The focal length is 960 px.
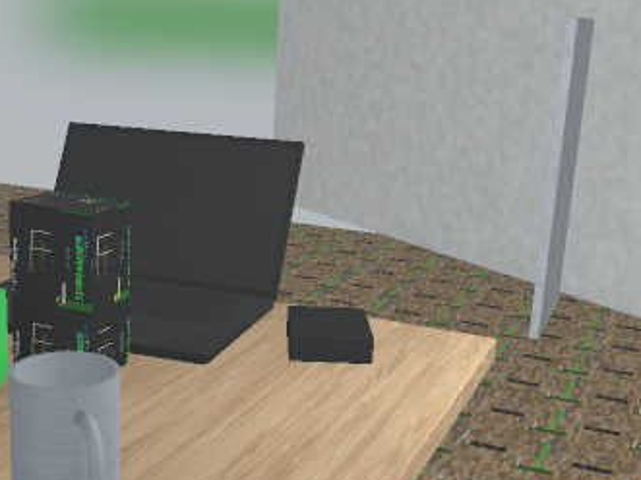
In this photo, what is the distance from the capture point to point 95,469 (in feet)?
1.925

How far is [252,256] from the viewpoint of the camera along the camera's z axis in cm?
118.0

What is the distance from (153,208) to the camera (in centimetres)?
122.6

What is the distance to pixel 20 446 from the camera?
0.620 metres

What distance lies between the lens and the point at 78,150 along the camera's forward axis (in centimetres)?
127.1

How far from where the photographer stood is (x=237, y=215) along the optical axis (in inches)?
47.18
